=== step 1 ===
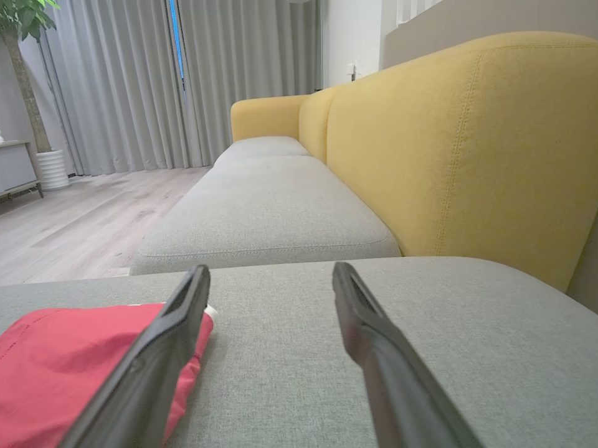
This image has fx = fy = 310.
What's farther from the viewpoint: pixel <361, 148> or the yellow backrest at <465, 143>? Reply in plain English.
Of the pair pixel <361, 148> and the yellow backrest at <465, 143>, the one farther out is pixel <361, 148>.

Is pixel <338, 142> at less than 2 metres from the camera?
yes

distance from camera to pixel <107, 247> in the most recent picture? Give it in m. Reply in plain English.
By my estimate, pixel <107, 247> in the most recent picture is 1.43 metres from the camera.

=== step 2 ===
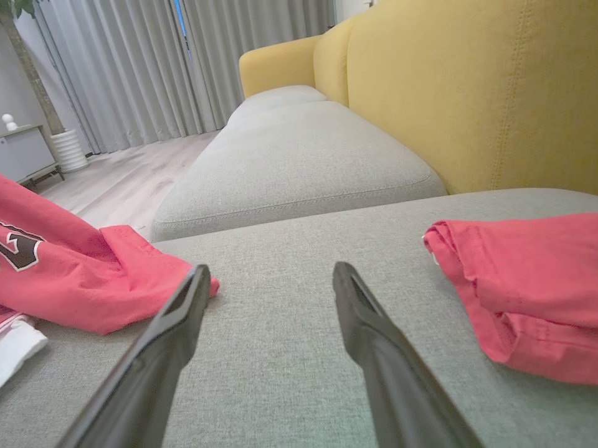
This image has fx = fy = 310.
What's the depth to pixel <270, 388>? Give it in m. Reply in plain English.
The scene depth at pixel <270, 388> is 0.17 metres.

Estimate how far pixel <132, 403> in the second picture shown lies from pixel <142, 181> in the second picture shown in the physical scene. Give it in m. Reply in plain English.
Taking depth into account, pixel <142, 181> in the second picture shown and pixel <132, 403> in the second picture shown are 2.31 metres apart.

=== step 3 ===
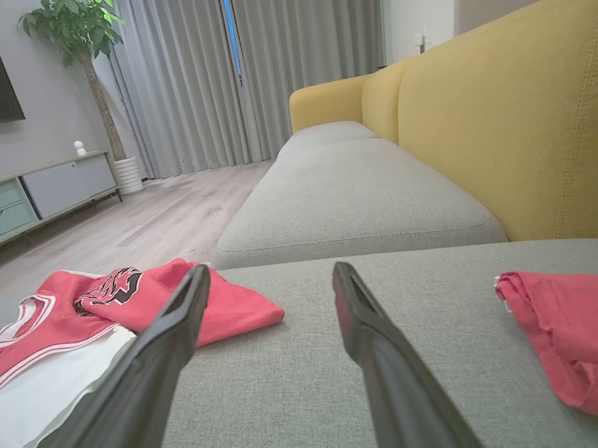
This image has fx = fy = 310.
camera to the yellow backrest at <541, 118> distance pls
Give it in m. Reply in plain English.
The camera sees the yellow backrest at <541, 118> at a depth of 0.51 metres.

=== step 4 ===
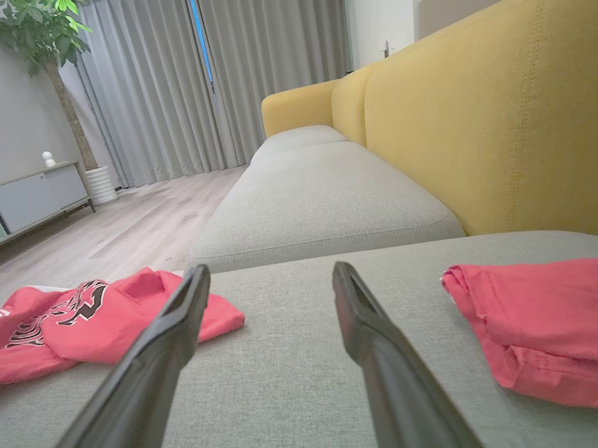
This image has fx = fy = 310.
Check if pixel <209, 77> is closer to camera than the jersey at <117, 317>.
no

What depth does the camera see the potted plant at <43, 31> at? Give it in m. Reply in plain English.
From where the picture was taken, the potted plant at <43, 31> is about 2.39 metres away.

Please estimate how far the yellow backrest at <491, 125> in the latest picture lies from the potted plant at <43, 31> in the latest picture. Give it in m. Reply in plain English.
The estimated distance from the potted plant at <43, 31> in the latest picture to the yellow backrest at <491, 125> in the latest picture is 3.38 metres.

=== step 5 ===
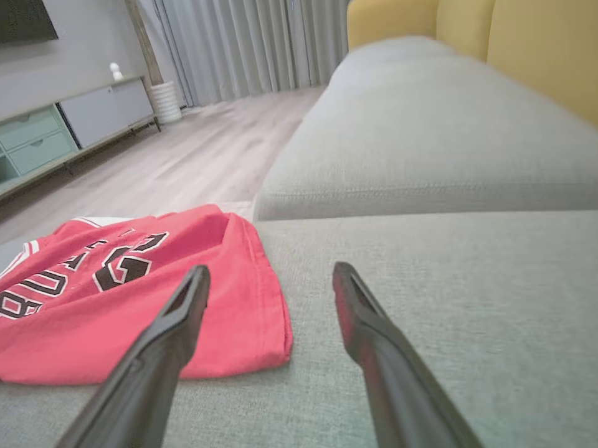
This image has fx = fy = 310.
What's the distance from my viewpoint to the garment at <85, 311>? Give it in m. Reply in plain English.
The camera sees the garment at <85, 311> at a depth of 0.23 metres.

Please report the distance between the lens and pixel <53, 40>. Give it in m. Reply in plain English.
Looking through the camera, pixel <53, 40> is about 2.15 metres away.

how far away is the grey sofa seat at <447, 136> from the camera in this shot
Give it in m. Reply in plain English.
In this image, the depth of the grey sofa seat at <447, 136> is roughly 0.51 metres.

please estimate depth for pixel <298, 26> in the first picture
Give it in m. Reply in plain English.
The scene depth at pixel <298, 26> in the first picture is 3.24 metres.

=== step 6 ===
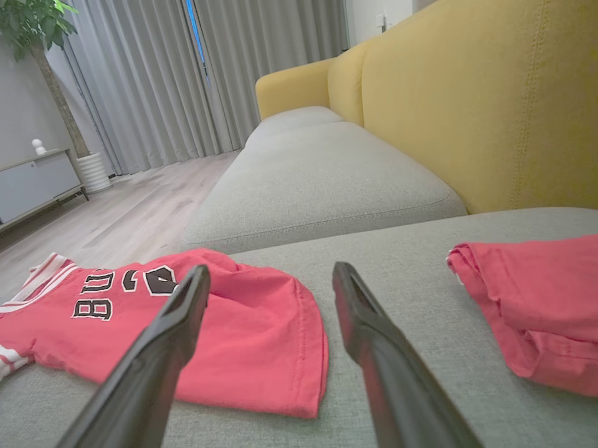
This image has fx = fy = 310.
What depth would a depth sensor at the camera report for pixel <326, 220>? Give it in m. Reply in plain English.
From the lens, pixel <326, 220> is about 0.56 metres away.

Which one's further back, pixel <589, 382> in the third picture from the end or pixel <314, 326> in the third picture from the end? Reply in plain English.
Of the two, pixel <589, 382> in the third picture from the end and pixel <314, 326> in the third picture from the end, the farther is pixel <314, 326> in the third picture from the end.

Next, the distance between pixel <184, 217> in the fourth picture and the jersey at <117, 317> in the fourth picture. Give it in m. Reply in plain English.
A straight line from pixel <184, 217> in the fourth picture to the jersey at <117, 317> in the fourth picture would be 1.87 metres long.

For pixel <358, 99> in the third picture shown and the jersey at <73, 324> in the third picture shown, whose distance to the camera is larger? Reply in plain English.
Between pixel <358, 99> in the third picture shown and the jersey at <73, 324> in the third picture shown, the object deeper in the scene is pixel <358, 99> in the third picture shown.

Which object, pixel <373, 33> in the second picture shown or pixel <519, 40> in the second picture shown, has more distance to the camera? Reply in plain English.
Between pixel <373, 33> in the second picture shown and pixel <519, 40> in the second picture shown, the greater distance from the camera belongs to pixel <373, 33> in the second picture shown.

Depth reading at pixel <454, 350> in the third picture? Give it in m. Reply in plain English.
By my estimate, pixel <454, 350> in the third picture is 0.24 metres from the camera.

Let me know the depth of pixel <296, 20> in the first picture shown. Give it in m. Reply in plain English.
By my estimate, pixel <296, 20> in the first picture shown is 3.22 metres from the camera.

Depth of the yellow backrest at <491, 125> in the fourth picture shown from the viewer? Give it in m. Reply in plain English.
The yellow backrest at <491, 125> in the fourth picture shown sits 0.53 metres from the camera.

